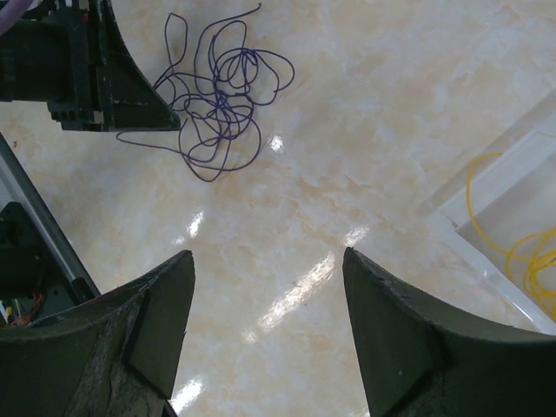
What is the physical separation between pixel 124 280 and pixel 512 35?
46.4cm

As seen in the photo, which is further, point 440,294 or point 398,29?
point 398,29

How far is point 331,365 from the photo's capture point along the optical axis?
319 millimetres

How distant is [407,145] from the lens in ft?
1.03

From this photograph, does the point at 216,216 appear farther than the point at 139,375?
Yes

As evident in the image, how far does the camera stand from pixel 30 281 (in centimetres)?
41.1

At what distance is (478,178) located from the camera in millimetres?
262

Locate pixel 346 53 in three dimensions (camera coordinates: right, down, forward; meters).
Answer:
(0.068, -0.158, 0.338)

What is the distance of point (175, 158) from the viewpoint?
0.39 metres

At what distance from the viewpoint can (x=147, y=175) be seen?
402 mm

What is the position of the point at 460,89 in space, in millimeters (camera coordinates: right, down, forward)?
(164, -110, 302)

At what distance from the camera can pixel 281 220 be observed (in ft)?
1.13

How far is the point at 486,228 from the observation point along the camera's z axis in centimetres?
28.6

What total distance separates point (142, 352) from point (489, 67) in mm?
345

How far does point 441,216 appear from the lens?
27.0cm

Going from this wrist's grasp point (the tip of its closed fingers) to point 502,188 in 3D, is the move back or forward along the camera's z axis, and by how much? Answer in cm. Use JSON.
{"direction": "forward", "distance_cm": 10.0}

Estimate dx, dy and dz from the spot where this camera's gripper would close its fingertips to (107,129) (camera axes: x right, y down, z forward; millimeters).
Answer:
(-132, -85, 119)

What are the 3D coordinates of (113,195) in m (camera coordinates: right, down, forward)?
(-0.202, -0.019, 0.416)

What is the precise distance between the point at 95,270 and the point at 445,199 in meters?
0.40

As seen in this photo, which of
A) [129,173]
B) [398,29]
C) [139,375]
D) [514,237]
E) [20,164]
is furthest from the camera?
[20,164]

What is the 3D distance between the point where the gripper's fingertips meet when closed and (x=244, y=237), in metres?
0.21

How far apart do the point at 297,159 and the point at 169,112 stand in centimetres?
13.2

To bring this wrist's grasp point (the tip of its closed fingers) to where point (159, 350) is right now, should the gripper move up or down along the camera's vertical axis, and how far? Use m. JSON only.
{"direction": "down", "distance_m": 0.021}

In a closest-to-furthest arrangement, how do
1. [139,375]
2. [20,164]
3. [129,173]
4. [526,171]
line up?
[139,375] → [526,171] → [129,173] → [20,164]

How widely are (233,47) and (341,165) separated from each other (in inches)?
7.27

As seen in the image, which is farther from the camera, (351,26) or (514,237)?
(351,26)

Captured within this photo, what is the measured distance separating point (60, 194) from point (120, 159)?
0.10m
